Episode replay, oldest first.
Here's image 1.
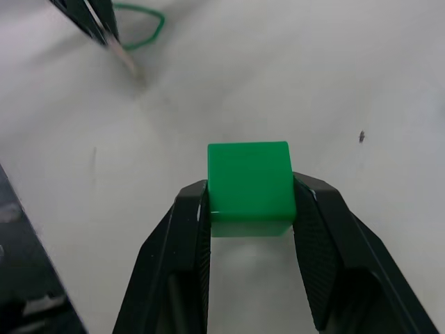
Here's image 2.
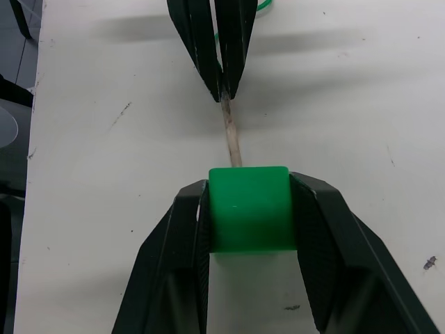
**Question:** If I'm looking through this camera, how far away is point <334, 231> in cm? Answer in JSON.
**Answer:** {"answer_cm": 6.3}

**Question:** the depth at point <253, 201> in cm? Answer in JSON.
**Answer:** {"answer_cm": 8.7}

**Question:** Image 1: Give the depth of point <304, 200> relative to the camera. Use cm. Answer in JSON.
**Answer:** {"answer_cm": 7.6}

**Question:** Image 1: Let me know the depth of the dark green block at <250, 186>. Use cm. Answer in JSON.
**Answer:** {"answer_cm": 8.7}

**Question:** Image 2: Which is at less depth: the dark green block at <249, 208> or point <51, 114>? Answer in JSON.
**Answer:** {"answer": "dark green block at <249, 208>"}

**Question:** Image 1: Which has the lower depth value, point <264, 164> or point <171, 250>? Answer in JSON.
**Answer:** {"answer": "point <171, 250>"}

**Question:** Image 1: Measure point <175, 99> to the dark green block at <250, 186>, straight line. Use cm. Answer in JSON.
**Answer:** {"answer_cm": 10.4}

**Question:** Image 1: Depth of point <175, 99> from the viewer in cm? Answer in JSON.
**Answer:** {"answer_cm": 17.1}

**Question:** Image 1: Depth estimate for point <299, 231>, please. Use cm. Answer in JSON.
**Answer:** {"answer_cm": 8.1}

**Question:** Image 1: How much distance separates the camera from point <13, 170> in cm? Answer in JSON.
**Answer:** {"answer_cm": 16.0}

